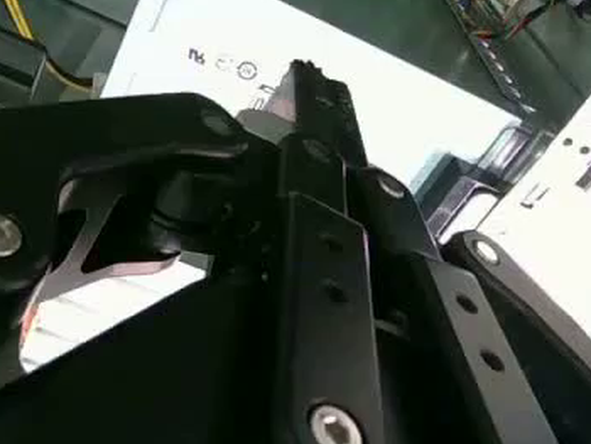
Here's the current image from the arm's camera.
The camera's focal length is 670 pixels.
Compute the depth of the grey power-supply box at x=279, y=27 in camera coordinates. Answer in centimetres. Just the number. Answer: 20.9
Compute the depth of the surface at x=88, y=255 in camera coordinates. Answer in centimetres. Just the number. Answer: 10.5
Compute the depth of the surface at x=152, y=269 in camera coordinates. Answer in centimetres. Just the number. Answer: 11.4
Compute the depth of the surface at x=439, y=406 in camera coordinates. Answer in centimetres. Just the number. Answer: 8.4
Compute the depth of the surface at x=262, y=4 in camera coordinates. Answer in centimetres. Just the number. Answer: 20.4
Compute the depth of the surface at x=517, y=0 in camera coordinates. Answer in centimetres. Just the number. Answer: 30.4
